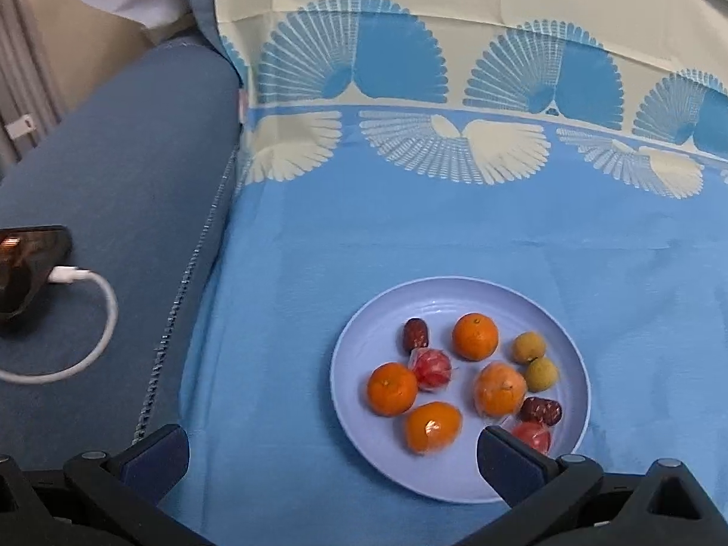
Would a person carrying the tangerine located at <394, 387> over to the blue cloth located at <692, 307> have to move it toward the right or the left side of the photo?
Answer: Right
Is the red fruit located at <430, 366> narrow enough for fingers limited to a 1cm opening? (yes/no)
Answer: No
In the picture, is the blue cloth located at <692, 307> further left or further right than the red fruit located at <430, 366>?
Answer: Right
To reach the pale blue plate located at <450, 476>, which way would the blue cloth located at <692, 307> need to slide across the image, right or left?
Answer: Left
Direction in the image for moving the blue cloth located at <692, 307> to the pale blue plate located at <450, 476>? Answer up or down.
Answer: Down
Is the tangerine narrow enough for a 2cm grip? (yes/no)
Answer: No
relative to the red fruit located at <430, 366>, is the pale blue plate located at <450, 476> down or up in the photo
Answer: Down
